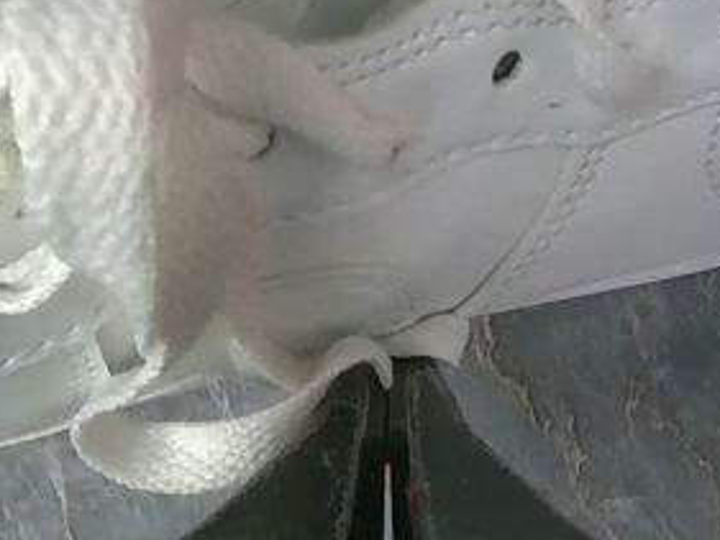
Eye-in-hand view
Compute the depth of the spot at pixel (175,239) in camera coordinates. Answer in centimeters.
around 8.3 centimeters
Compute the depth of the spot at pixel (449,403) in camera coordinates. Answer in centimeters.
around 12.2 centimeters
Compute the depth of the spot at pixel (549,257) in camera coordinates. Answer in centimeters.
around 12.7 centimeters
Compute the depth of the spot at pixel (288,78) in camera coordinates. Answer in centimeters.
around 8.6 centimeters
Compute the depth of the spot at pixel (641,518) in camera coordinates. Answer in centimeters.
around 19.3 centimeters
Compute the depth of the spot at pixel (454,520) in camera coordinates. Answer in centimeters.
around 8.6 centimeters
